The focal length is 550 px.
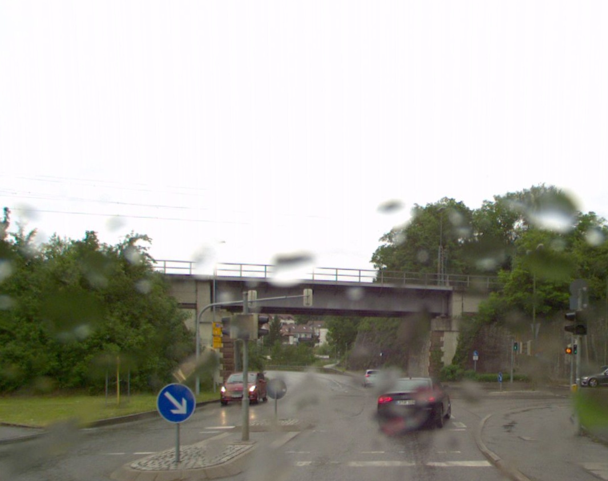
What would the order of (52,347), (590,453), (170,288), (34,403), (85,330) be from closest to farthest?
(590,453), (34,403), (52,347), (85,330), (170,288)

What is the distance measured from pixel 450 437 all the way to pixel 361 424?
4495 millimetres

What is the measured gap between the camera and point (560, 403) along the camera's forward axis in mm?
20604

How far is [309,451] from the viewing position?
10259mm

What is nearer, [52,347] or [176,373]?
[52,347]

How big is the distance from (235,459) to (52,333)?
84.9 feet

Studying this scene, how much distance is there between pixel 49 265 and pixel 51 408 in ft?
45.8

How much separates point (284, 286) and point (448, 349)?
1499 cm

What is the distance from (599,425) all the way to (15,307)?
31968 millimetres

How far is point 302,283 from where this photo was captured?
46221mm

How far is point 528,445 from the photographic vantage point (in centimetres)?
988

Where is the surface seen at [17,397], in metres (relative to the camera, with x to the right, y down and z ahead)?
(-14.54, 8.16, 30.07)

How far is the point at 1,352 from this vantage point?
30.2 metres

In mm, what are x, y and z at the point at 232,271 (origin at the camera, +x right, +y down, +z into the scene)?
(-5434, 2621, 46101)

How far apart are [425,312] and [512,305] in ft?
30.5

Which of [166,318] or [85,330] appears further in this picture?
[166,318]

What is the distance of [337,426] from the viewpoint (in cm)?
1475

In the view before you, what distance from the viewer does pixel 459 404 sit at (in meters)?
22.6

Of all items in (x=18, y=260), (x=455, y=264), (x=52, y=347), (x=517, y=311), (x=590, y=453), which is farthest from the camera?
(x=455, y=264)

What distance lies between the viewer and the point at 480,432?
12258 mm

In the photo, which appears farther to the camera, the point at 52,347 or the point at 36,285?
the point at 36,285

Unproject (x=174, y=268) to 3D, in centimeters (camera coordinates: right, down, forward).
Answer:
(-977, 244, 4586)

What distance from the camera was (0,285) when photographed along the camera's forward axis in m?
36.0
